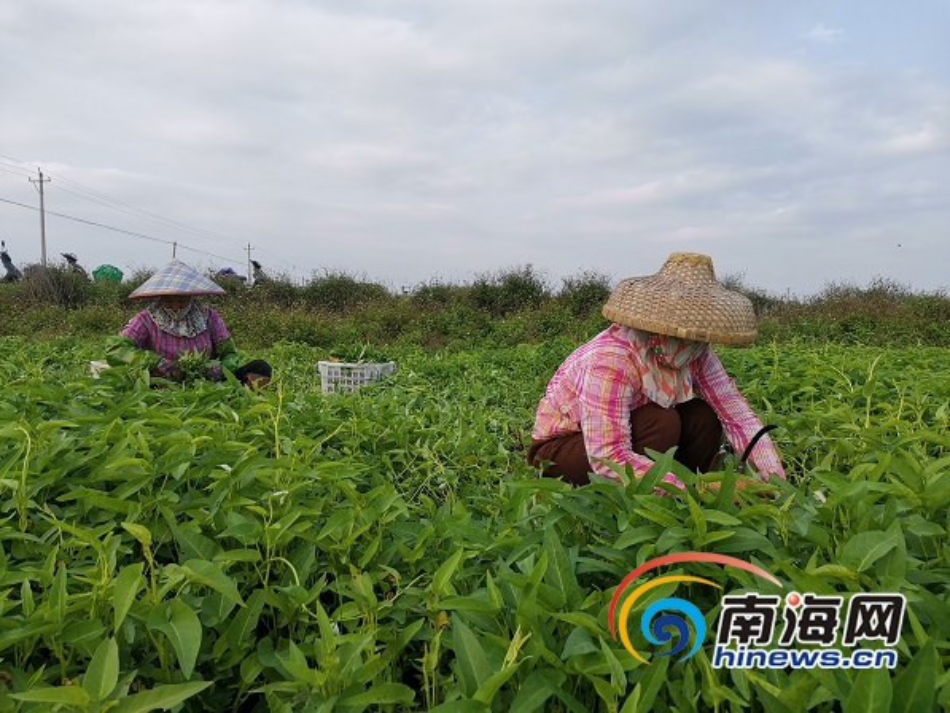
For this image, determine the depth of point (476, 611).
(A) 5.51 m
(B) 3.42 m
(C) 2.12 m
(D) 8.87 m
(C) 2.12 m
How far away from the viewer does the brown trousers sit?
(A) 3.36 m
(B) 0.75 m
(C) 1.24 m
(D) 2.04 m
(A) 3.36 m
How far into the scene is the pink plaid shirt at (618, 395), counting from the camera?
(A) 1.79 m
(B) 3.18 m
(B) 3.18 m
